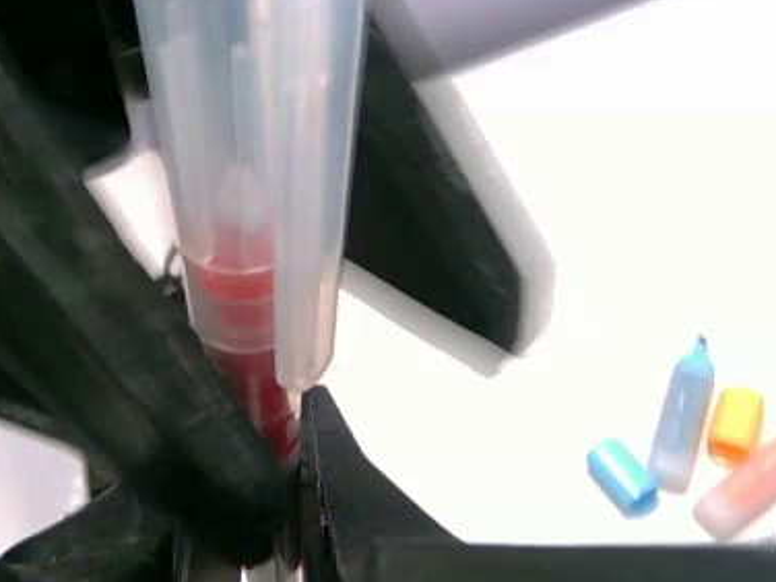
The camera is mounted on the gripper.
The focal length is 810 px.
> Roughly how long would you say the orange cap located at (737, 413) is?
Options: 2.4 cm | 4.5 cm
4.5 cm
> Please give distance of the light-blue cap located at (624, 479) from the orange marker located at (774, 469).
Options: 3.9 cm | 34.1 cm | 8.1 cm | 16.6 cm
8.1 cm
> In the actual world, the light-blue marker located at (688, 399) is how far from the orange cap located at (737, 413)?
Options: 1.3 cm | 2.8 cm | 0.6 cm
2.8 cm
